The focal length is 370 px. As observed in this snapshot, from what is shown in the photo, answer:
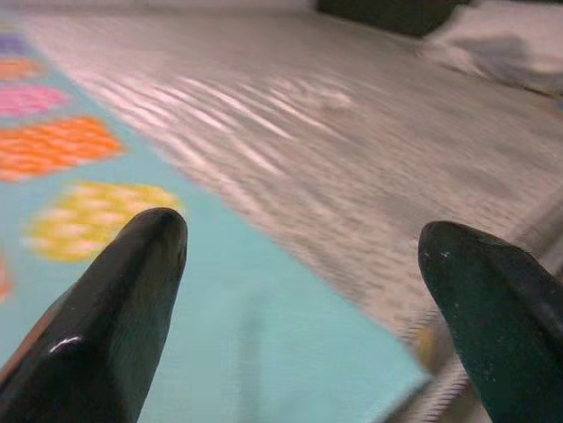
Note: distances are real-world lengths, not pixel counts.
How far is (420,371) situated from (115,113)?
0.515 m

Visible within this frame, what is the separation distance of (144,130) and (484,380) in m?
0.508

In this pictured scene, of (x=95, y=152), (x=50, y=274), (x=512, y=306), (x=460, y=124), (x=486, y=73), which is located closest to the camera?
(x=512, y=306)

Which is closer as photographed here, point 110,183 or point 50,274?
point 50,274

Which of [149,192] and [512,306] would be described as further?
[149,192]

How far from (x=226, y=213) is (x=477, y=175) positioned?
359 mm

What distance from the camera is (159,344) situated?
0.080 m

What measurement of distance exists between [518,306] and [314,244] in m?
0.277

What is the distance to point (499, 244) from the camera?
0.257 ft

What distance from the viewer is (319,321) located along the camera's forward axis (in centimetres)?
26.0

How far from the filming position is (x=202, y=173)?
424 mm

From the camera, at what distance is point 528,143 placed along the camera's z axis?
64.0 centimetres

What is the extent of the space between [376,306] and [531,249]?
9.54 inches

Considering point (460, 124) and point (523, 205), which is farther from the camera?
point (460, 124)

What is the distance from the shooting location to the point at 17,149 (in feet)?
1.368

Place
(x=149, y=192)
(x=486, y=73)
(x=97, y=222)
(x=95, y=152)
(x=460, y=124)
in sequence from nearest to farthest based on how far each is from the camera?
(x=97, y=222) < (x=149, y=192) < (x=95, y=152) < (x=460, y=124) < (x=486, y=73)

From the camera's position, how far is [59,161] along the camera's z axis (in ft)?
1.329

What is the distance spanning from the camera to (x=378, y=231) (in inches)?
14.61

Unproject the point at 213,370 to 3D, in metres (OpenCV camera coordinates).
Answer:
(-0.041, 0.095, 0.220)

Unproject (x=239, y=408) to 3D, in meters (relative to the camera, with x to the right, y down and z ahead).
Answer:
(-0.023, 0.109, 0.204)

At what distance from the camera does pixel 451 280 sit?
0.285ft

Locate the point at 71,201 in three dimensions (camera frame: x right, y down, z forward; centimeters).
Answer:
(-20.0, -1.0, 34.8)

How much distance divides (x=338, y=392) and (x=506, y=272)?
0.173m
